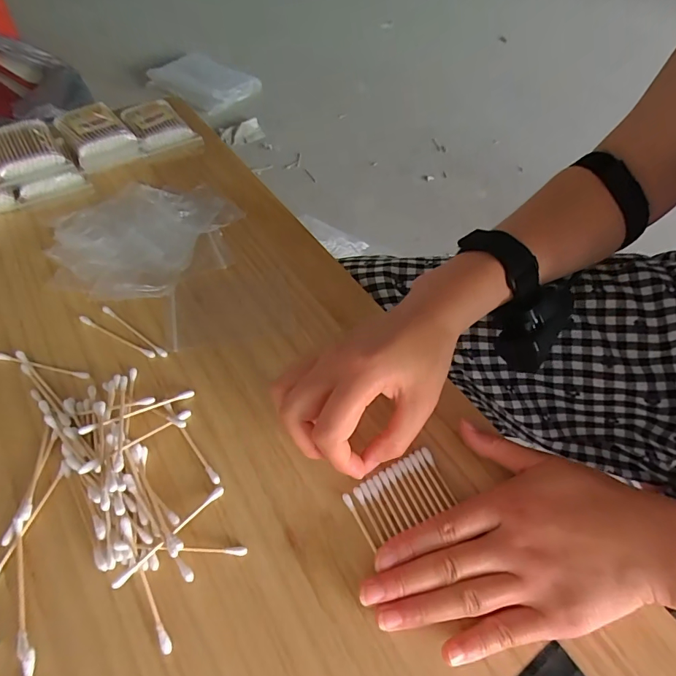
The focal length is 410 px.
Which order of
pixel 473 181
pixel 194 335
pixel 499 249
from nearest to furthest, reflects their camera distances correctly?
pixel 499 249 → pixel 194 335 → pixel 473 181

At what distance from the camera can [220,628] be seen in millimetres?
218

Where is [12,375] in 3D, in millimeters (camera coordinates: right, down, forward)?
(-235, 27, 294)

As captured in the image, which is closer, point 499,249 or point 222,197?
point 499,249

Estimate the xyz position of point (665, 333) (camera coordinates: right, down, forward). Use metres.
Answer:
(0.262, -0.004, 0.327)

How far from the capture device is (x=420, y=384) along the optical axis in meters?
0.244

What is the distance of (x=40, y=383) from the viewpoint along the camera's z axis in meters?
0.289

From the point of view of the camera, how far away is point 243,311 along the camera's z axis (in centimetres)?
33.7

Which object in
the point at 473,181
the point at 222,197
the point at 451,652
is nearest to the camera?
the point at 451,652

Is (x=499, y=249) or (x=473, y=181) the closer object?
(x=499, y=249)

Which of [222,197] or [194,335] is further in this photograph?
[222,197]

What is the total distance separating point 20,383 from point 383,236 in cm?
136.9

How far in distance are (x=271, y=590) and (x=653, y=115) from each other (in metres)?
0.387

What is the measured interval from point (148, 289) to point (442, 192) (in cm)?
127.9

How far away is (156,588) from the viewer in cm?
22.4

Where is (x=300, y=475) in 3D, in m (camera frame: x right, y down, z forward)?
(-0.024, 0.089, 0.263)

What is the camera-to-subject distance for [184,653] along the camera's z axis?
211 millimetres

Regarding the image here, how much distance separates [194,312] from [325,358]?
0.141 m

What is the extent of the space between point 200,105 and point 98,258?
1.690 metres

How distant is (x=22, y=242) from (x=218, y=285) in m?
0.198

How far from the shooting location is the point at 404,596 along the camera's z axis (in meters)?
0.219

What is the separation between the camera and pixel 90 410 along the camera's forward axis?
0.273 m

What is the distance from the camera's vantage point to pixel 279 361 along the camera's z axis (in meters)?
0.310
